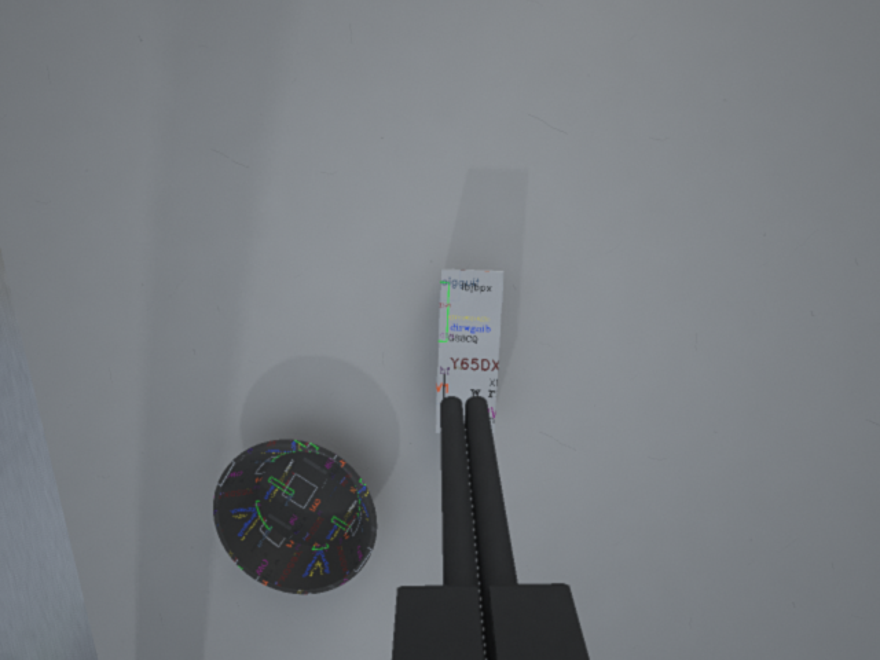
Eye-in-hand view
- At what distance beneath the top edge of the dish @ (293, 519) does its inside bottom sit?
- Approx. 28 mm
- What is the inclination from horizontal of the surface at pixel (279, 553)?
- Approx. 54 degrees
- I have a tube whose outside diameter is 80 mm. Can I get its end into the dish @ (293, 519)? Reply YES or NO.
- YES
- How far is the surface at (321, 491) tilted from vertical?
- Approx. 90 degrees
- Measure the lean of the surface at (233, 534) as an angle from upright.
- Approx. 33 degrees
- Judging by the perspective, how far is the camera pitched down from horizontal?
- Approx. 80 degrees
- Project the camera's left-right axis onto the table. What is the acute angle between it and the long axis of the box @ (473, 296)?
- Approx. 88 degrees
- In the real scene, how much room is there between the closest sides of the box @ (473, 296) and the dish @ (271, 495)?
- Approx. 71 mm
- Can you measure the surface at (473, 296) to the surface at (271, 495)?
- Approx. 252 mm
